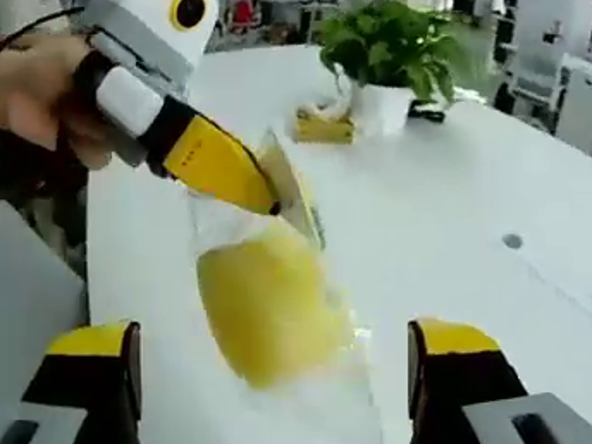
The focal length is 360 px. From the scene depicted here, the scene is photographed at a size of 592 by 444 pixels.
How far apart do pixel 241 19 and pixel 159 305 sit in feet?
20.690

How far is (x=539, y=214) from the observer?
581 mm

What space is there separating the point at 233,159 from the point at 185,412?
28.5 cm

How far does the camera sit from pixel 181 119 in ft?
0.485

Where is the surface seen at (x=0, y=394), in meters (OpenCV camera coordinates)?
(-0.247, 0.166, 0.211)

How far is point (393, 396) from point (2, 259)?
0.434 m

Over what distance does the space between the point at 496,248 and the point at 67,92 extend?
57.8 centimetres

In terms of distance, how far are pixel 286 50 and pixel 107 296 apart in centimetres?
168.3

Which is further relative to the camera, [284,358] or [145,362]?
[145,362]

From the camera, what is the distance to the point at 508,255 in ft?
1.634

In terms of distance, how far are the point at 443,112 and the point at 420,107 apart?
2.70 inches

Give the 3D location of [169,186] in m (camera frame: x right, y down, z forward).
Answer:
(-0.236, -0.062, 0.648)

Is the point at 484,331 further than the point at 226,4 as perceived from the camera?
No

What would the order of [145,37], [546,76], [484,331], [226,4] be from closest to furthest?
[145,37] < [484,331] < [546,76] < [226,4]

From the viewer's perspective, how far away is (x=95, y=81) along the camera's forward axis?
0.152m

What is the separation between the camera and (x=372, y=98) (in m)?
0.770

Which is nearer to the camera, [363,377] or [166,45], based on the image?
[166,45]

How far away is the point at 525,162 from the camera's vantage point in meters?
0.753

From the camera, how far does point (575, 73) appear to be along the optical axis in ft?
7.095

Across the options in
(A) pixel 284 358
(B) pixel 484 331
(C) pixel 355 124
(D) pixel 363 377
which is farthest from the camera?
(C) pixel 355 124

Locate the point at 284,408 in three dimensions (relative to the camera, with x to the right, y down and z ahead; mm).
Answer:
(-8, 186, 326)

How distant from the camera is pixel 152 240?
526 millimetres

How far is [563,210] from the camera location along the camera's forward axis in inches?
23.11
